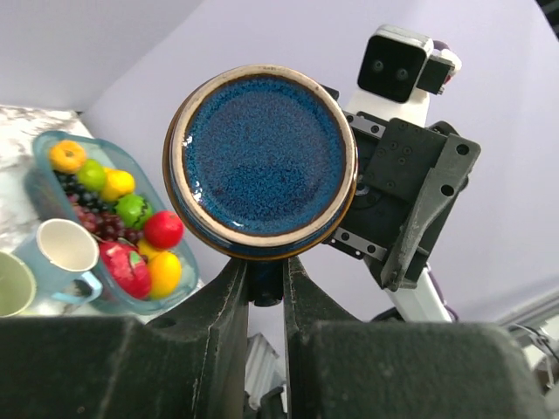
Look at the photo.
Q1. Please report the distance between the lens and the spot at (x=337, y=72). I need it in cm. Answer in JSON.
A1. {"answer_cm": 75.8}

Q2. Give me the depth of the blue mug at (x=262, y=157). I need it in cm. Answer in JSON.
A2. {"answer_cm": 10.3}

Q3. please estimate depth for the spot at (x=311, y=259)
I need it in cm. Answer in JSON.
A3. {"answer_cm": 84.7}

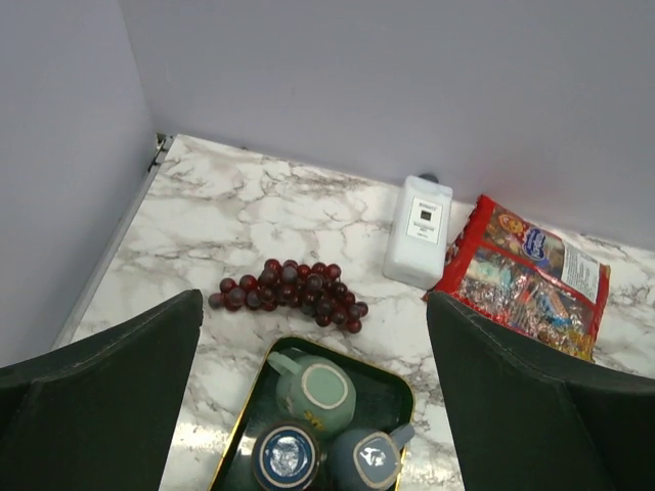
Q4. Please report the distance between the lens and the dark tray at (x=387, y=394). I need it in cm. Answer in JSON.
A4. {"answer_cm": 48.2}

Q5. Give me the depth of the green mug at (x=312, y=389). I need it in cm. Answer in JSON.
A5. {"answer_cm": 41.0}

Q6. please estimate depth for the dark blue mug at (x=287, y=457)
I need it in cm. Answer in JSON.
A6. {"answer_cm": 35.8}

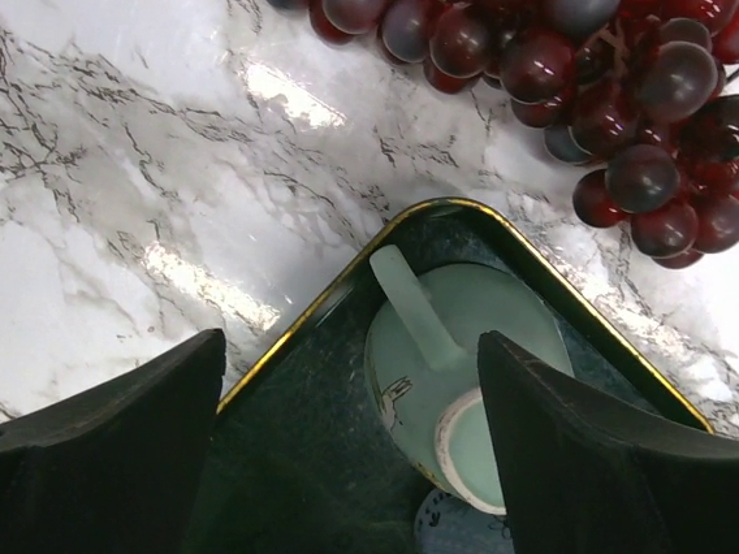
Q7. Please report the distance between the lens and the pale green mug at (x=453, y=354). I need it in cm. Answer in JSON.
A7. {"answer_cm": 16.4}

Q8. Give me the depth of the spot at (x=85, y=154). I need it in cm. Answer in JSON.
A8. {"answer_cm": 19.9}

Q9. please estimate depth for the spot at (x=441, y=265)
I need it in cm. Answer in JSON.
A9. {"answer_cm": 21.0}

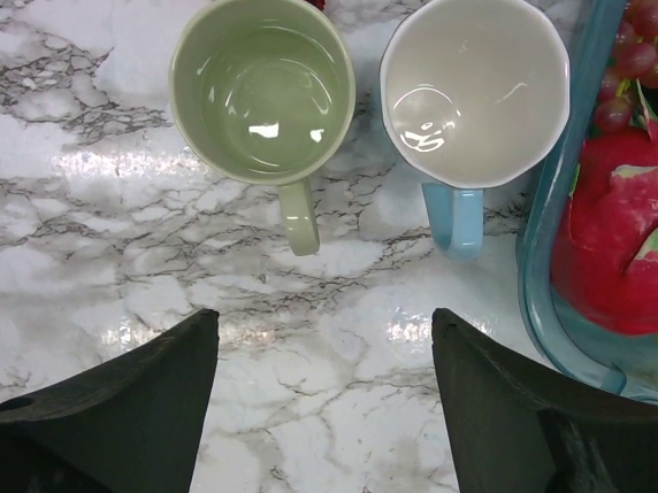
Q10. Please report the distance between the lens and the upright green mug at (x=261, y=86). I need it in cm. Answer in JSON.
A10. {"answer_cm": 29.0}

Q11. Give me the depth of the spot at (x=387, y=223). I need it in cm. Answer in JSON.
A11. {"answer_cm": 30.9}

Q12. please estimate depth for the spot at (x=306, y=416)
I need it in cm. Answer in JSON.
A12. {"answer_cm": 32.9}

